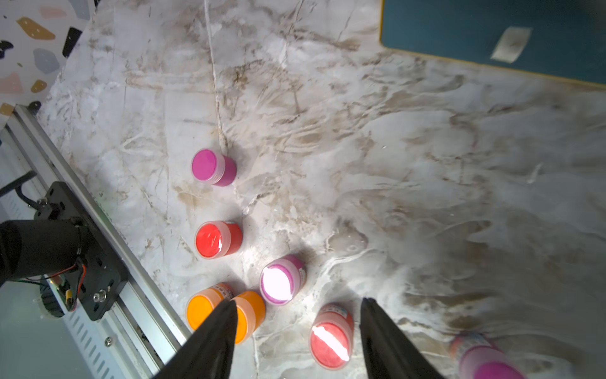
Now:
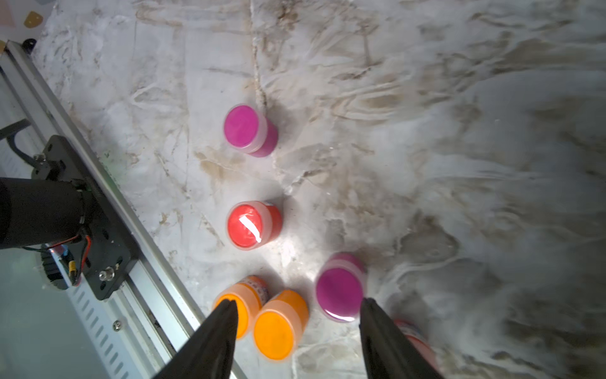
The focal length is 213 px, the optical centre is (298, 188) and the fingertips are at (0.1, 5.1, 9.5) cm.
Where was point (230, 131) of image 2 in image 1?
[196, 169]
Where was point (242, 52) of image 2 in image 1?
[208, 107]
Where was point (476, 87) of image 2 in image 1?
[369, 124]
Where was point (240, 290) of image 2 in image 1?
[209, 293]
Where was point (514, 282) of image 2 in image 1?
[406, 264]
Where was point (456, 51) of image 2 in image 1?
[355, 100]
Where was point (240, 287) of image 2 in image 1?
[209, 291]
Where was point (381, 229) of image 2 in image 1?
[314, 233]
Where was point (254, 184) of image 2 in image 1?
[220, 208]
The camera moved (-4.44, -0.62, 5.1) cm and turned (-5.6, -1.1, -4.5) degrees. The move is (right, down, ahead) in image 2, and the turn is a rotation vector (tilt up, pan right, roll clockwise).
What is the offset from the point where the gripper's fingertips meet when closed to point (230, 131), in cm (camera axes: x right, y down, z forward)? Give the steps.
In image 1: (196, 169)
Lens distortion: small
With the camera's turn undone = (196, 169) rotated by (5.6, 1.1, 4.5) degrees = (202, 140)
Shift in x = 202 − 230 = -28 px
Pixels from centre = 202 − 298 = -96 px
Depth = (focal length × move right − pixels from centre × move ahead) ÷ shift = (213 × (-4.44) − (-96) × 5.1) ÷ (-28) = (-945.72 − (-489.6)) ÷ (-28) = -456.12 ÷ (-28) = 16.3 cm
Right of the camera ≈ -5.2 cm
Down from the camera ≈ -4.0 cm
From the fingertips = (right, down, depth) − fingertips = (-5.2, -4.0, 16.3) − (0.1, 5.1, 9.5) = (-5.3, -9.1, 6.8) cm
Would closing now pinch that exact spot? no
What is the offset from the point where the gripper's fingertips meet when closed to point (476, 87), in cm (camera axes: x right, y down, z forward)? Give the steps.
In image 1: (369, 124)
Lens distortion: small
With the camera's turn undone = (369, 124) rotated by (5.6, 1.1, 4.5) degrees = (382, 106)
Shift in x = 382 − 476 = -94 px
Pixels from centre = 382 − 298 = 84 px
Depth = (focal length × move right − pixels from centre × move ahead) ÷ shift = (213 × (-4.44) − 84 × 5.1) ÷ (-94) = (-945.72 − 428.4) ÷ (-94) = -1374.12 ÷ (-94) = 14.6 cm
Right of the camera ≈ 12.2 cm
Down from the camera ≈ -6.5 cm
From the fingertips = (right, down, depth) − fingertips = (12.2, -6.5, 14.6) − (0.1, 5.1, 9.5) = (12.1, -11.6, 5.1) cm
Would closing now pinch that exact spot? no
